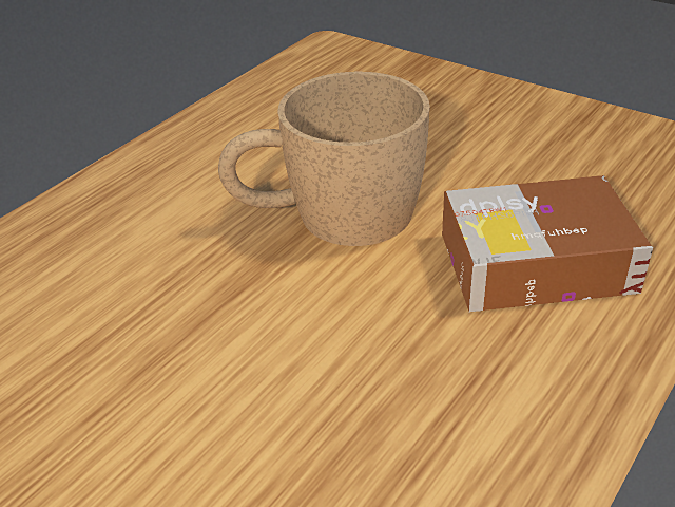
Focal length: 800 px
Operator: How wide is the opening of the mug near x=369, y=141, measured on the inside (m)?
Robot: 0.078
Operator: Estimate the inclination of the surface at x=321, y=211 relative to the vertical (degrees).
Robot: 9
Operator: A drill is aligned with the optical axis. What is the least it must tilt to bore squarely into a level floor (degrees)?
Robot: 51
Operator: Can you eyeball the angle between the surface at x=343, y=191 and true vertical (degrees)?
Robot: 4
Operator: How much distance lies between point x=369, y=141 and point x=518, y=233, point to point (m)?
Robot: 0.091
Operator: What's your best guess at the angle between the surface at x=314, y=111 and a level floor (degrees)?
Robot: 88
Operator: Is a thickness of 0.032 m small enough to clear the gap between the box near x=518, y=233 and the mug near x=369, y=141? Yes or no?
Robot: No.
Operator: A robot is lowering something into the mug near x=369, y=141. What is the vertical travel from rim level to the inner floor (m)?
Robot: 0.069
